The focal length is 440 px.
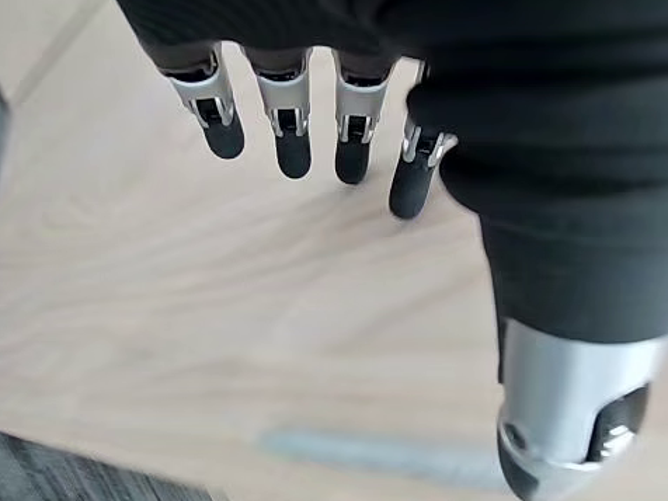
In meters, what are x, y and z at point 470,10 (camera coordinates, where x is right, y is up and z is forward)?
(0.016, 0.027, 0.053)

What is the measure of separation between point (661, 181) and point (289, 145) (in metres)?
0.130

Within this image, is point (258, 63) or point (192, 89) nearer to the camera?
point (258, 63)

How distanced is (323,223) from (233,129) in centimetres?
5.7

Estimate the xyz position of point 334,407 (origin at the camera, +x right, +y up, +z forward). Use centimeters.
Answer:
(0.0, -6.5, 17.9)

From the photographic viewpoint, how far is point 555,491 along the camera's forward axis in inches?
3.42

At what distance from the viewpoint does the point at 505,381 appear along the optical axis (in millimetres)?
84

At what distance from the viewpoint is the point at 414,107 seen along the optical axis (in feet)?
0.224

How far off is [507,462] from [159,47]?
0.374 ft

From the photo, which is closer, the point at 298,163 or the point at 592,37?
the point at 592,37

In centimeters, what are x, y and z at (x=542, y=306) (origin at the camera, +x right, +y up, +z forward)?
(3.2, -0.9, 6.8)

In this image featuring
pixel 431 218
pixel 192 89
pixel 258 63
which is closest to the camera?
pixel 258 63

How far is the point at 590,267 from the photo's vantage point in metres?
0.060

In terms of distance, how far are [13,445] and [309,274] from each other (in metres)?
0.611

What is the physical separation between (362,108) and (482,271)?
69 mm

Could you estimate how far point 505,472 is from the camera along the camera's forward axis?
3.65 inches

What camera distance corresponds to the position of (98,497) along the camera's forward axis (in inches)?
24.85

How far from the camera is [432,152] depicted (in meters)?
0.137

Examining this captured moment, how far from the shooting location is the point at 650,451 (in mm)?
126

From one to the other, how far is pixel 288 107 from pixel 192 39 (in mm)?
65

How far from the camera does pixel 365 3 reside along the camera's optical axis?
0.203 ft

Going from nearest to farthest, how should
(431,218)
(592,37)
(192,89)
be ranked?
1. (592,37)
2. (192,89)
3. (431,218)

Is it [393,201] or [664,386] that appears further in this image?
[393,201]
